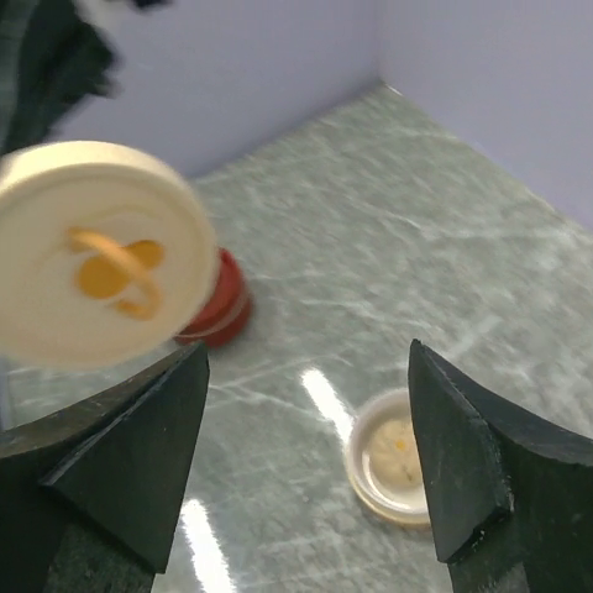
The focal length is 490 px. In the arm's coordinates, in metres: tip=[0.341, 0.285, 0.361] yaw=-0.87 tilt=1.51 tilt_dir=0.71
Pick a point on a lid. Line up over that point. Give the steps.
Lid: pixel (79, 260)
Spot straight below the gripper: (381, 546)
Offset right in the image ≈ -0.106 m
Offset up in the image ≈ 0.063 m
Image right, in the arm's axes = (cos(yaw), sin(yaw)) = (cos(-0.87), sin(-0.87)) = (0.645, -0.764)
Image up, in the arm's axes = (-sin(yaw), cos(yaw)) = (0.764, 0.645)
Move = offset right × image right + offset up × image up = -0.106 × (0.645, -0.764) + 0.063 × (0.764, 0.645) = (-0.020, 0.122) m
New position = tip + move = (0.341, 0.285) + (-0.020, 0.122) = (0.321, 0.407) m
Length of the move = √((-0.020)² + 0.122²) = 0.124 m
Lined up before moving (within 0.02 m)? 0.124 ≥ 0.02, so no
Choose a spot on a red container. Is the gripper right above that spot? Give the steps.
Red container: pixel (224, 315)
Spot straight below the gripper: (381, 546)
Offset right in the image ≈ -0.158 m
Offset up in the image ≈ 0.227 m
Image right, in the arm's axes = (cos(yaw), sin(yaw)) = (cos(-0.87), sin(-0.87)) = (0.645, -0.764)
Image up, in the arm's axes = (-sin(yaw), cos(yaw)) = (0.764, 0.645)
Move = offset right × image right + offset up × image up = -0.158 × (0.645, -0.764) + 0.227 × (0.764, 0.645) = (0.072, 0.267) m
New position = tip + move = (0.341, 0.285) + (0.072, 0.267) = (0.413, 0.552) m
Length of the move = √(0.072² + 0.267²) = 0.277 m
Lined up (within 0.02 m)? 0.277 ≥ 0.02, so no
